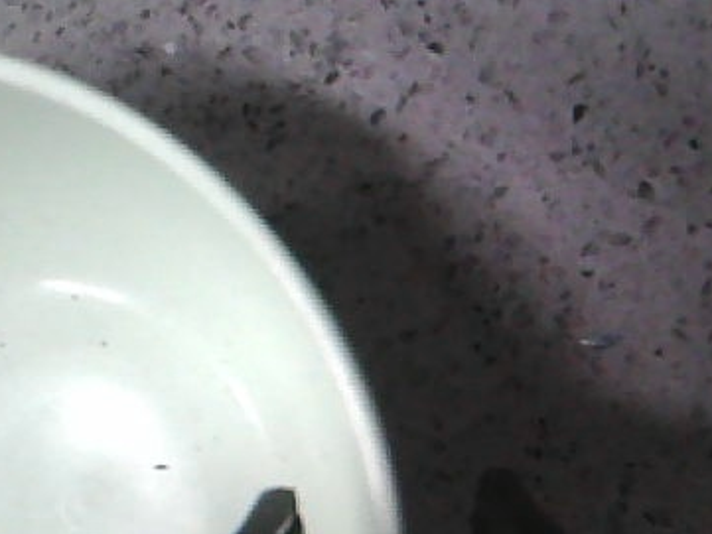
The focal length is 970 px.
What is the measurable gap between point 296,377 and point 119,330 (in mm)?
40

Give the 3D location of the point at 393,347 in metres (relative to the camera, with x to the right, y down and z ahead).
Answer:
(0.006, 0.013, 0.161)

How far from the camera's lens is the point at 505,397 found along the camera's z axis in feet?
0.513

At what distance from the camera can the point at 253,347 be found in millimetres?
150

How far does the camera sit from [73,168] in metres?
0.137

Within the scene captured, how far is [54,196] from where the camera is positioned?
146mm

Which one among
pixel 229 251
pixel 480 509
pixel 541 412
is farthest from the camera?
pixel 541 412

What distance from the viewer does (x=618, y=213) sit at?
154mm

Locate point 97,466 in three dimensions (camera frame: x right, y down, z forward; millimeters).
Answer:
(-44, 34, 167)

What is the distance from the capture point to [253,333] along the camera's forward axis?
14.8 centimetres

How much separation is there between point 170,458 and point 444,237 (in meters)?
0.059

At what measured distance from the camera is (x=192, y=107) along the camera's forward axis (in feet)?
0.556

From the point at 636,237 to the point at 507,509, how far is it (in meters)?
0.066

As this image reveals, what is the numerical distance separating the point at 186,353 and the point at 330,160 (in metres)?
0.040

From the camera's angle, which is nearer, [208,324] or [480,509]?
[480,509]

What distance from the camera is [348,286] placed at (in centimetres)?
16.3

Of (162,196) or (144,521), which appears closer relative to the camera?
(162,196)

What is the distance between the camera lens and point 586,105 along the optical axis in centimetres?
15.6

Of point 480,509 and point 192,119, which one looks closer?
point 480,509

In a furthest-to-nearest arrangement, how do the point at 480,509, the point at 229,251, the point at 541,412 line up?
the point at 541,412 → the point at 229,251 → the point at 480,509

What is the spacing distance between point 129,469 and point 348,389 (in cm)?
7.6

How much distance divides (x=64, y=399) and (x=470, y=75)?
88mm

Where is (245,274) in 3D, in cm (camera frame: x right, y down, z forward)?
(-1.6, 0.1, 13.7)
